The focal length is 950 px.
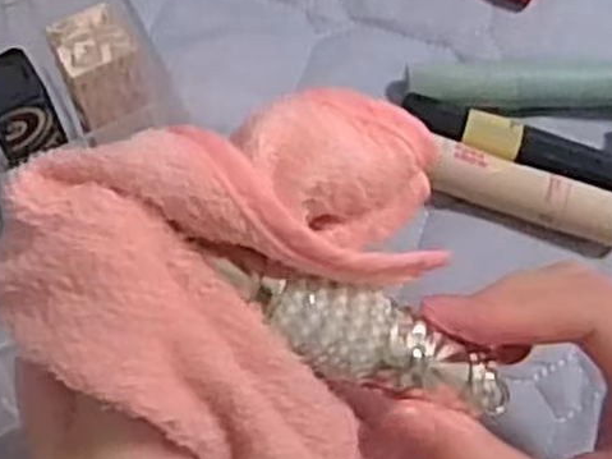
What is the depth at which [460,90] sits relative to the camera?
37.4 cm

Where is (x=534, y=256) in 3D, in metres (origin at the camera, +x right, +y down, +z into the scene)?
(0.086, 0.010, 0.358)

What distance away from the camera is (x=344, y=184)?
0.666ft

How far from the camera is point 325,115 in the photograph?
0.696 feet

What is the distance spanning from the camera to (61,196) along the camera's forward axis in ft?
0.638

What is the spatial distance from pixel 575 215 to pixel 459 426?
0.476ft

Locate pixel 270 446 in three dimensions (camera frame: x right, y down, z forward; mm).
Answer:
(-8, 46, 211)

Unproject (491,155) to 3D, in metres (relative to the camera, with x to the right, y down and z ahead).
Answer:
(0.071, -0.029, 0.361)

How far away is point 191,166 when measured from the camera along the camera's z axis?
0.634 ft

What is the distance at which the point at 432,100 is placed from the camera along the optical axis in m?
0.372

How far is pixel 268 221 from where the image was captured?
19.4 centimetres

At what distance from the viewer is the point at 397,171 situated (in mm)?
214

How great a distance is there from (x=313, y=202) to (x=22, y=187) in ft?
0.196

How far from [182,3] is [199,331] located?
23.6cm

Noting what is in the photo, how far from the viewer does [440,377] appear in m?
0.233
